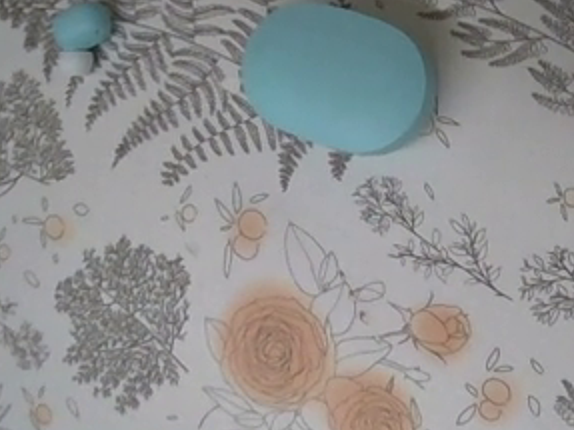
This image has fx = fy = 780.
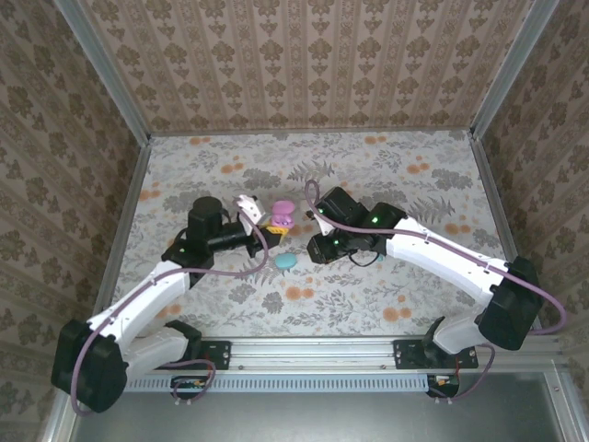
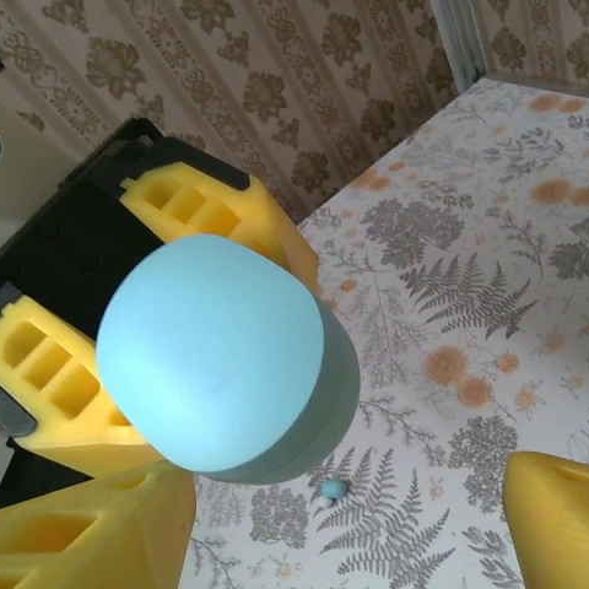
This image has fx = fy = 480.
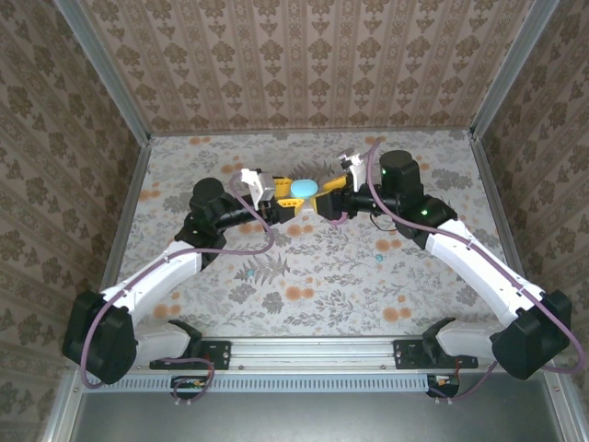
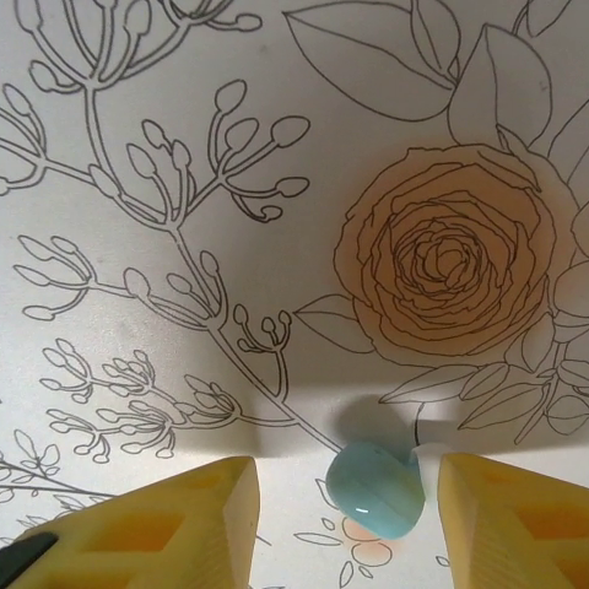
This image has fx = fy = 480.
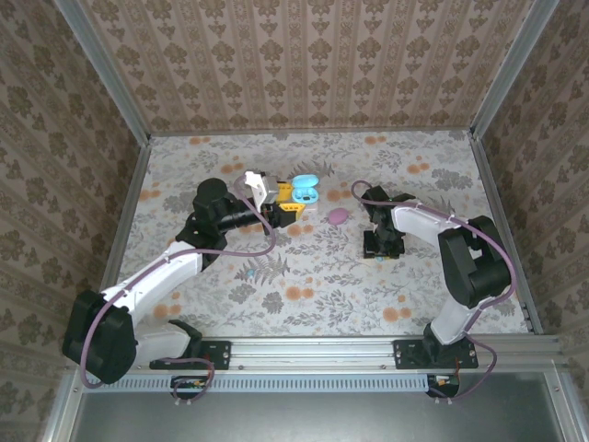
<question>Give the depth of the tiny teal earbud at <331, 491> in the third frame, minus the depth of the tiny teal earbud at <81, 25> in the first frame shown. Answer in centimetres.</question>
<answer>13.4 centimetres</answer>
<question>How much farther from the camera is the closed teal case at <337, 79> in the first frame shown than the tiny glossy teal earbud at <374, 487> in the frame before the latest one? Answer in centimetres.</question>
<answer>14.4 centimetres</answer>
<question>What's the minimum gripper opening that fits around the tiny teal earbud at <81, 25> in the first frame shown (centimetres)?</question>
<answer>2.1 centimetres</answer>
